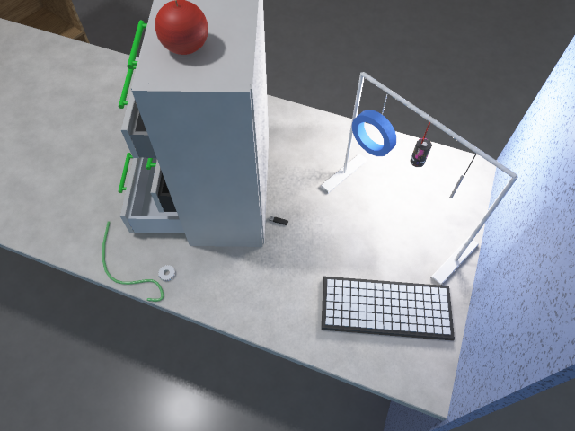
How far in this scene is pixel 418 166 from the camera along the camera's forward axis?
1039 millimetres

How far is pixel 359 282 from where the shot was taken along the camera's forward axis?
1.128 m

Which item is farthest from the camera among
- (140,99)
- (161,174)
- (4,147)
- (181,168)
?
(4,147)

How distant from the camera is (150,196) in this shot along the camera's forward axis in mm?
1248

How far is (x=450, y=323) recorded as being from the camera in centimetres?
108.0

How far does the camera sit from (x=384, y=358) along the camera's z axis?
105.2cm

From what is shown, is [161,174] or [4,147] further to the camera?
[4,147]

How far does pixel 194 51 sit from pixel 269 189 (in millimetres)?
564

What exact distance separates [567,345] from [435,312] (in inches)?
20.27

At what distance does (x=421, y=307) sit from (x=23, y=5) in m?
2.053

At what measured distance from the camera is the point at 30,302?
6.612 ft

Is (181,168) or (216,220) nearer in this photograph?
(181,168)

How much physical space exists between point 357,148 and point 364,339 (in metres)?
0.557

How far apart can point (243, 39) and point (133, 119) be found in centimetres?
26.1

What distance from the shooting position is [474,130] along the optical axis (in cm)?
252.7

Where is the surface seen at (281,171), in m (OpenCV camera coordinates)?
(-0.016, -0.124, 1.318)

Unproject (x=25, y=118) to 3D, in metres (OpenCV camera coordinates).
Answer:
(-0.785, -0.292, 1.413)

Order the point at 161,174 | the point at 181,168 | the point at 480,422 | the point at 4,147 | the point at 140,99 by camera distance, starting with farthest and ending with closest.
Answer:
1. the point at 480,422
2. the point at 4,147
3. the point at 161,174
4. the point at 181,168
5. the point at 140,99

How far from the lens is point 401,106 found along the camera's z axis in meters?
2.614

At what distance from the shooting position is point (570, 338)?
1.893ft

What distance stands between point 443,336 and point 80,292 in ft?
5.197

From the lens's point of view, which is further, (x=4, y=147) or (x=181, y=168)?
(x=4, y=147)

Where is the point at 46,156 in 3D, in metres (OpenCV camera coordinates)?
(-0.685, -0.167, 1.339)
